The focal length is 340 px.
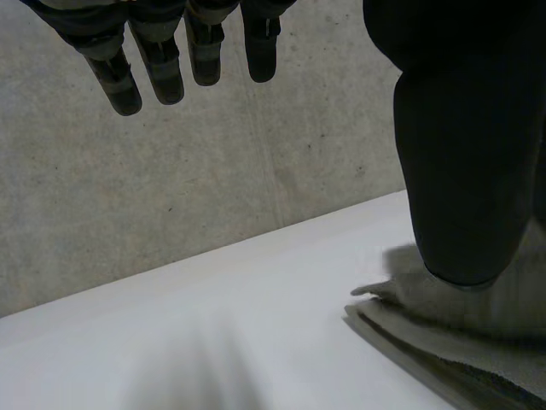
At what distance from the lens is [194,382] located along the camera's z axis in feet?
0.897

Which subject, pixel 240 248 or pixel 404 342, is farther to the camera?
pixel 240 248

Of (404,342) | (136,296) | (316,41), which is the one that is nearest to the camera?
(404,342)

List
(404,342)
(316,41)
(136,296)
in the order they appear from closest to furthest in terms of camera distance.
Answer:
(404,342) < (136,296) < (316,41)

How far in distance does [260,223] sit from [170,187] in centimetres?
19.3

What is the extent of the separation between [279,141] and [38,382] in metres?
0.535

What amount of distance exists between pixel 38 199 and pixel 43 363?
313 millimetres

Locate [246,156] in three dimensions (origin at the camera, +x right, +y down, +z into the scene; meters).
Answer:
(-0.055, -0.102, 0.670)

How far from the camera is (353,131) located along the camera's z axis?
2.445ft

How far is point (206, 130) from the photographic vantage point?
639 millimetres

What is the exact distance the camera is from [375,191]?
780 millimetres

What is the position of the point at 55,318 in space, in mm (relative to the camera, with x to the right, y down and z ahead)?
(-321, 162, 488)

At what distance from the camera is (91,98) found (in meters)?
0.571

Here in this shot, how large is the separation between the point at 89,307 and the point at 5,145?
30.0 cm

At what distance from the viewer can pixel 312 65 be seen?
697 millimetres

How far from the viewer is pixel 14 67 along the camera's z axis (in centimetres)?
53.3

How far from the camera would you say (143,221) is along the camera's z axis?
61.8 cm

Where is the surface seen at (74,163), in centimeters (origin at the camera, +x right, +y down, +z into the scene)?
(-34.3, -7.6, 57.2)

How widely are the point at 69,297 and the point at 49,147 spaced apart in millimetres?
259

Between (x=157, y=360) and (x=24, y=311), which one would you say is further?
(x=24, y=311)

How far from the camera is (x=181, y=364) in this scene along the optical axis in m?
0.303

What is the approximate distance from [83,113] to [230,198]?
29.7 centimetres
